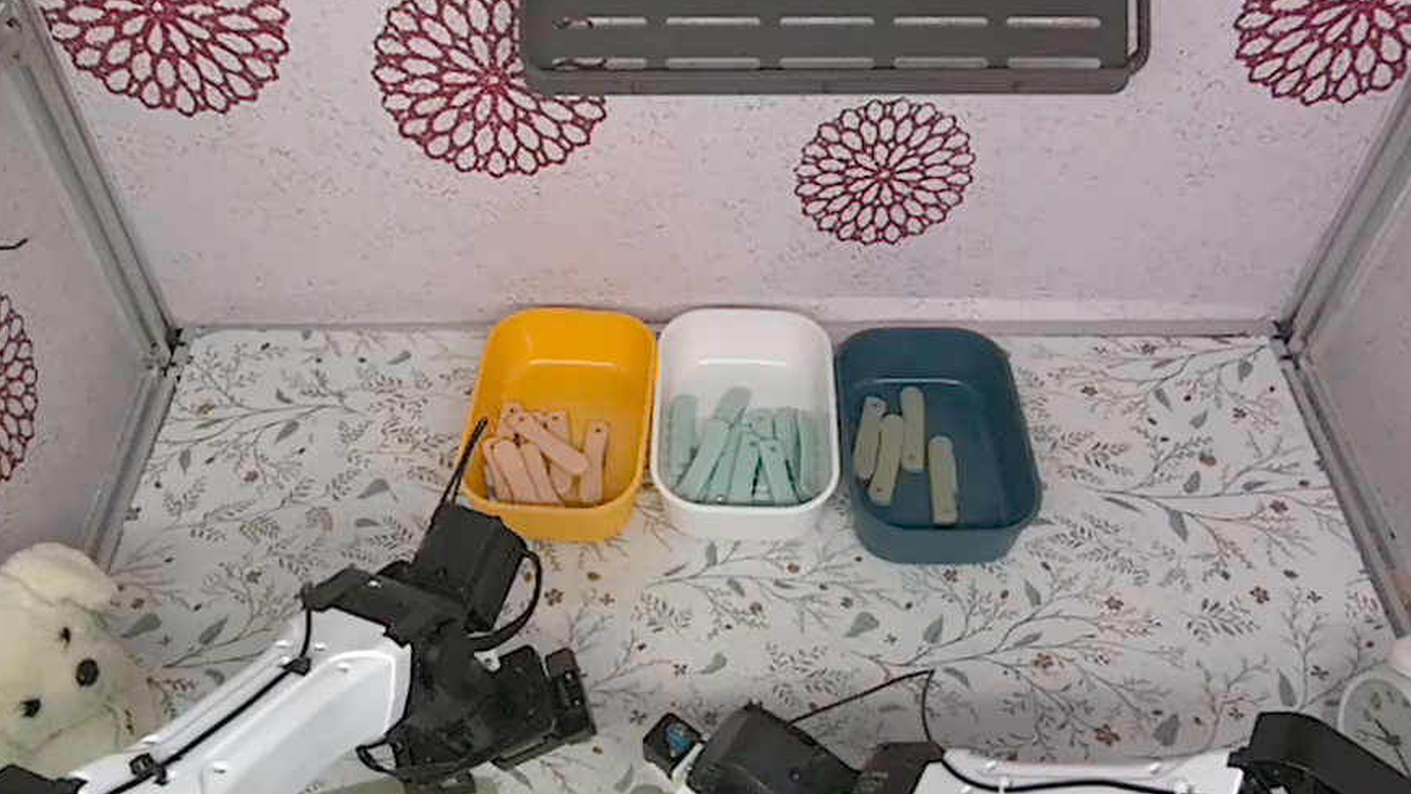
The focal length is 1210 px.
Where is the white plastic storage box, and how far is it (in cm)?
(783, 359), 117.0 cm
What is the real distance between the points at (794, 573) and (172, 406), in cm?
63.1
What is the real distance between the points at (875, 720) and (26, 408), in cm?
77.0
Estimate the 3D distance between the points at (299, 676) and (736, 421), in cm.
64.5
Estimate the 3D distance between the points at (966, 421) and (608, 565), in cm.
37.7
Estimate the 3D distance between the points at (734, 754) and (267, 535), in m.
0.571
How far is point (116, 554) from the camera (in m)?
1.071
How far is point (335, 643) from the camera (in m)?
0.603
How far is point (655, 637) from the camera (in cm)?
101.8
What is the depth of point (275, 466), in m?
1.131
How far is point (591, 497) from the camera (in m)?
1.082
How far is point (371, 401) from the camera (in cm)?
118.1
